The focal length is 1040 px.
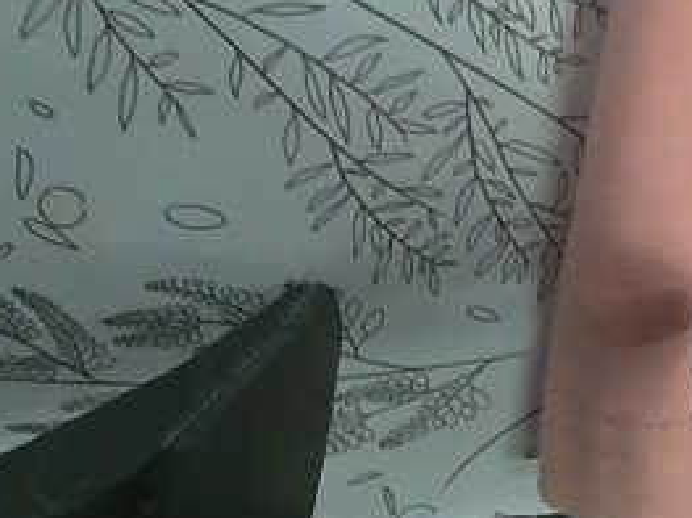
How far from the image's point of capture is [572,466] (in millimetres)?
166

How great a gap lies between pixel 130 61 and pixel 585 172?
0.063 m

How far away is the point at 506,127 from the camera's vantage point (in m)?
0.143

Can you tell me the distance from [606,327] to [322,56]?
0.060 m

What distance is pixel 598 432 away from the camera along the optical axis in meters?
0.162

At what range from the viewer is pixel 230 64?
0.432 ft

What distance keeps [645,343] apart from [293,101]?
6.5 centimetres

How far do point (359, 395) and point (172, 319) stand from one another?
0.106ft

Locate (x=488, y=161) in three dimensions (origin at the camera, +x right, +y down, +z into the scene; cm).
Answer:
(2.0, -1.4, 14.6)

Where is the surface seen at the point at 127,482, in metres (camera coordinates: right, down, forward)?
(-0.016, 0.017, 0.083)

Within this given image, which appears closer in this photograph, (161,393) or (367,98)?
(161,393)

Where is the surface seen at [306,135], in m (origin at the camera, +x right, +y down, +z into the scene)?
(-0.005, -0.016, 0.139)

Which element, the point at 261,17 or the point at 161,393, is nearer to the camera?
the point at 161,393

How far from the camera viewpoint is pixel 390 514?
182 millimetres

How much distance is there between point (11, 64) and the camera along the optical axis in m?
0.127

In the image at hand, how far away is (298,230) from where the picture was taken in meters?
0.147

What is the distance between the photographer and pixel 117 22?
0.415 ft

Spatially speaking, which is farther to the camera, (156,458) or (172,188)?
(172,188)

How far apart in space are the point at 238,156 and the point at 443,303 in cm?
4.0

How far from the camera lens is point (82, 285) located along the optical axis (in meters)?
0.146

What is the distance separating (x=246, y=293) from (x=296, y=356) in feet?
0.083
